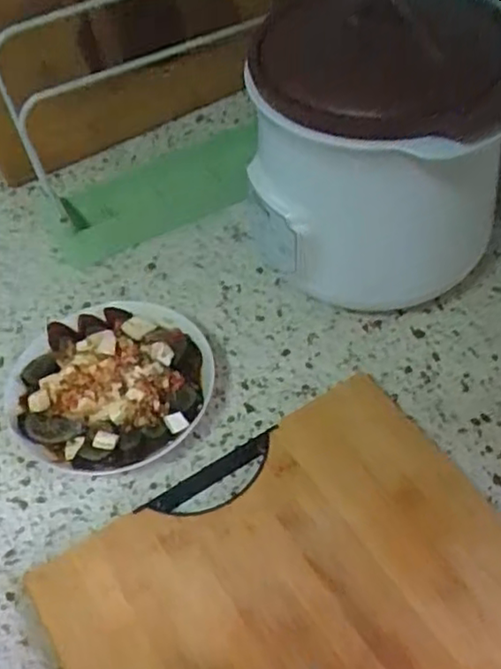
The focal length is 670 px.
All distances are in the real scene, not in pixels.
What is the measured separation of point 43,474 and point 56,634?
129 mm

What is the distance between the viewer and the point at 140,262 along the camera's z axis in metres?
0.682

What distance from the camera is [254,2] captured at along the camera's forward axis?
65.9cm

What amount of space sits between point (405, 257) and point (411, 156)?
0.344ft

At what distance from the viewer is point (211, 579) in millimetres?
445

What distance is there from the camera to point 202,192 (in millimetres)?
749

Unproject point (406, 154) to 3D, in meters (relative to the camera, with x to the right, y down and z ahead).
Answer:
(0.104, -0.120, 0.452)

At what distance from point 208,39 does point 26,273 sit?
286 mm

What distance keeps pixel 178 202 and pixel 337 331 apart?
0.253 meters

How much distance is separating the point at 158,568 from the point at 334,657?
13.3 centimetres

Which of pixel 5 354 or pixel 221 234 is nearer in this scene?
pixel 5 354

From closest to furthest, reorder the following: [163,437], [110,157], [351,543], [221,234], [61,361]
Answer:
[351,543] → [163,437] → [61,361] → [221,234] → [110,157]

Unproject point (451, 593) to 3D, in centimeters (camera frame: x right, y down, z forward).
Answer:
(13.1, 16.9, 42.7)

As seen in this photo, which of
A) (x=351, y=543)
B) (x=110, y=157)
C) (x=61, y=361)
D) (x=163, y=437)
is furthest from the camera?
(x=110, y=157)

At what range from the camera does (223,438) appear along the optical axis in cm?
54.2

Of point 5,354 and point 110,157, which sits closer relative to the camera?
point 5,354

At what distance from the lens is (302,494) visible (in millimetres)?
474

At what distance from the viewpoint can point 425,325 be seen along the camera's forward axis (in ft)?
1.944

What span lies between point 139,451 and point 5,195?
40.4 centimetres

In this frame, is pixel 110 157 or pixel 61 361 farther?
pixel 110 157

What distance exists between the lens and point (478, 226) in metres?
0.533

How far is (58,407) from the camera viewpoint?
541mm

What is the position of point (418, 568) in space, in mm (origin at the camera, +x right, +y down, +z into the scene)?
(112, 157, 438)
